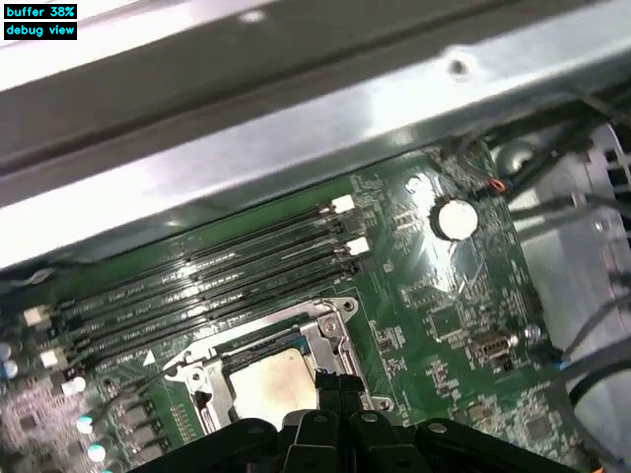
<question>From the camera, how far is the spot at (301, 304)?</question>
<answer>7.8 in</answer>
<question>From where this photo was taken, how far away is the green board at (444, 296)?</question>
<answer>8.1 in</answer>
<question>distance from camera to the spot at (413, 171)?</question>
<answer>8.0 in</answer>
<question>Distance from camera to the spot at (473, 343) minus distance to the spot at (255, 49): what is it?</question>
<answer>6.3 in</answer>
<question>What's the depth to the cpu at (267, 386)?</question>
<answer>7.6 in</answer>
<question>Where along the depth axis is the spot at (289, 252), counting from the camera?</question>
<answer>7.8 in</answer>
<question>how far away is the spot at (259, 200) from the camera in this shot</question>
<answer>7.5 in</answer>
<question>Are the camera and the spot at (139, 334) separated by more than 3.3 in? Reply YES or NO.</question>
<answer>YES</answer>
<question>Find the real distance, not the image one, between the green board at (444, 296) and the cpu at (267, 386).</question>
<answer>4.0 in</answer>
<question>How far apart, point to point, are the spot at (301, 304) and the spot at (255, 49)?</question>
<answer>6.4 in</answer>
